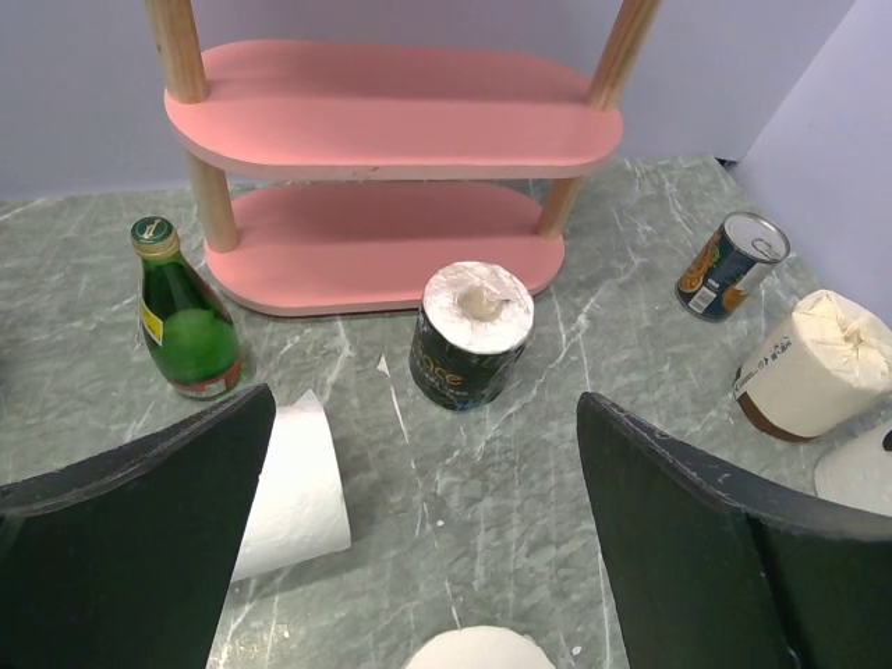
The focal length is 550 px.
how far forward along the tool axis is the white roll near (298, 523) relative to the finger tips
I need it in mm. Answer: 50
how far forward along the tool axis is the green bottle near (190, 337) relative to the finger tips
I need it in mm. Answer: 182
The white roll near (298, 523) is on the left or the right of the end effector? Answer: left
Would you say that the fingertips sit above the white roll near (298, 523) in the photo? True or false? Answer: true
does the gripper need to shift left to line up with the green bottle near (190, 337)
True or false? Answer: true
